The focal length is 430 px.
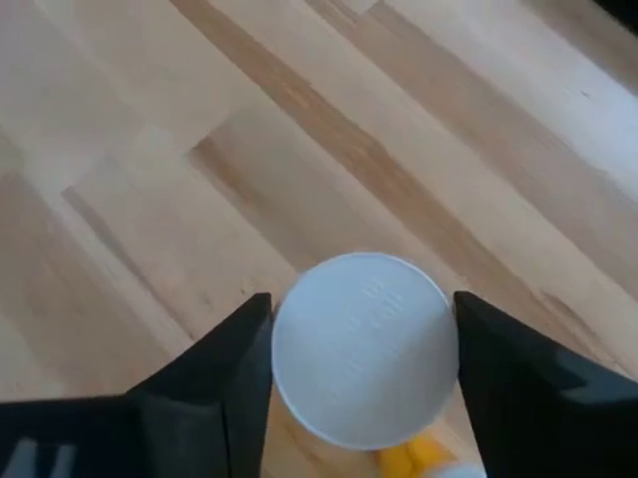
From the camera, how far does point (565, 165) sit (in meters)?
0.18

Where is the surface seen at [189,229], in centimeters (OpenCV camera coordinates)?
(-5.0, -0.4, 16.9)

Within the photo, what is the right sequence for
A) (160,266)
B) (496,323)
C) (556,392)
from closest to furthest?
(556,392), (496,323), (160,266)

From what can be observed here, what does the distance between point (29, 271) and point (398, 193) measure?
146 millimetres

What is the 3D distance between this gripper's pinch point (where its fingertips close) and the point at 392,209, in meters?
0.07

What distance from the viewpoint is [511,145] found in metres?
0.18

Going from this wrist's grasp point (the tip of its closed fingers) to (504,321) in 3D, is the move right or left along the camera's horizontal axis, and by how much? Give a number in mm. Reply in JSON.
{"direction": "right", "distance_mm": 26}

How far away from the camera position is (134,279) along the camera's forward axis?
0.17 metres

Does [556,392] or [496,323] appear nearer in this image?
[556,392]

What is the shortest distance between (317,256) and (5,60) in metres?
0.15

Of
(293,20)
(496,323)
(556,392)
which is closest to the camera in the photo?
(556,392)

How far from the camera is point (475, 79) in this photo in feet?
0.60

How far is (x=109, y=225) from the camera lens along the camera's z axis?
16.9cm

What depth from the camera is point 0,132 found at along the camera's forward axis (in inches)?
6.91

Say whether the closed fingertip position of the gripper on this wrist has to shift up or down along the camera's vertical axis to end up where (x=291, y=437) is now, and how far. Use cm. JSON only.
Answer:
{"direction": "down", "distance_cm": 5.3}

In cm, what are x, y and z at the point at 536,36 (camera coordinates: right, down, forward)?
(9.7, -9.0, 18.9)

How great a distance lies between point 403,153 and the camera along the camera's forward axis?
0.18m

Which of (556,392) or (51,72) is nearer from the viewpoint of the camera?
(556,392)

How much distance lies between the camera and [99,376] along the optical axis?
158mm

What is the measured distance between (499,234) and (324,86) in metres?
0.09

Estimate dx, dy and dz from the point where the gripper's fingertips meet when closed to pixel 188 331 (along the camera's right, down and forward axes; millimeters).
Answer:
(-61, 16, 53)

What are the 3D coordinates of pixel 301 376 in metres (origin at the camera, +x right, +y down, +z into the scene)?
(-0.004, 0.030, 0.093)

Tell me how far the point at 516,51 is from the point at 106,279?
0.20 metres

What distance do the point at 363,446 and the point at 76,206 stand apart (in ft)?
0.47

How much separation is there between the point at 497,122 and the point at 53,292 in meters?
0.19

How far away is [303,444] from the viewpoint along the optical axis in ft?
0.51
